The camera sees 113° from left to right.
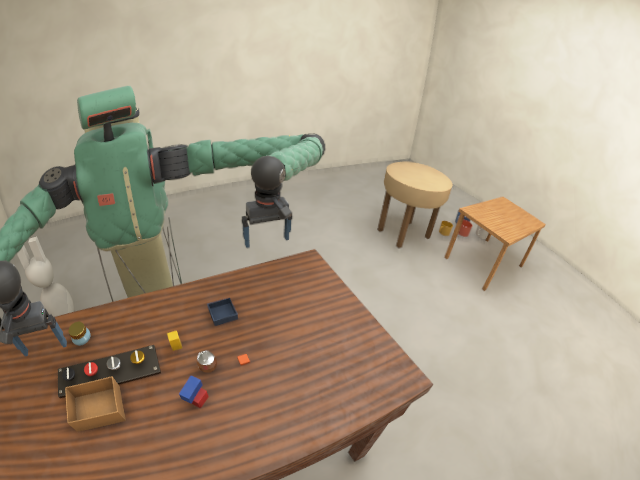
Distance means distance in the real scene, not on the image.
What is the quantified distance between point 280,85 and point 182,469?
3223mm

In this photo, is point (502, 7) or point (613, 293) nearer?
point (613, 293)

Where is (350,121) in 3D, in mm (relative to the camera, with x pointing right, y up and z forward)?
(364, 1413, 3694)

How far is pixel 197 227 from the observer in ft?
8.663

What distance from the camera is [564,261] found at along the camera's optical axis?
276.0 centimetres

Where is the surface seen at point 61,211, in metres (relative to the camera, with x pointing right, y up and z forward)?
(-2.542, 0.280, 2.486)

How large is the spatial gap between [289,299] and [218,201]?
222.4 cm

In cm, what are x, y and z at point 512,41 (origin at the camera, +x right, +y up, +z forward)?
(207.9, 214.4, 262.3)

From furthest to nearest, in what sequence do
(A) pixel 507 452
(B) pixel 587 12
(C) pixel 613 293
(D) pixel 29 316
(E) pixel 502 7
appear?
1. (E) pixel 502 7
2. (C) pixel 613 293
3. (B) pixel 587 12
4. (A) pixel 507 452
5. (D) pixel 29 316

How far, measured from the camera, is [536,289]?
7.746ft

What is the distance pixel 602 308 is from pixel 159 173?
3.534 meters

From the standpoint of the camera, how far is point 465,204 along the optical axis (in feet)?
11.546

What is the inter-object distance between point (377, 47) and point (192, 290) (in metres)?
3.451

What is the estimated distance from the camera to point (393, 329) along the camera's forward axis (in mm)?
1946

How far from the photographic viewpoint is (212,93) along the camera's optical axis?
2.729 metres

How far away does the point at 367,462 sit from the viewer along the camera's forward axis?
49.13 inches

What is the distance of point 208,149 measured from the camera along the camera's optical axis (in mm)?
1120

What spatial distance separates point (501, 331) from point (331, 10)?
330.8cm

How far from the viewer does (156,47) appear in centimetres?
221.5

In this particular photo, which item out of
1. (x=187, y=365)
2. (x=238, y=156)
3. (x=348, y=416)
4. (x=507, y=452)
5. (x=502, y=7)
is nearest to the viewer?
(x=348, y=416)

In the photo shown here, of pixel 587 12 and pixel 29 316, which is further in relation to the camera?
pixel 587 12

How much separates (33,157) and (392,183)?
319.2cm

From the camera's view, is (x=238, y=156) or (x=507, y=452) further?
(x=507, y=452)
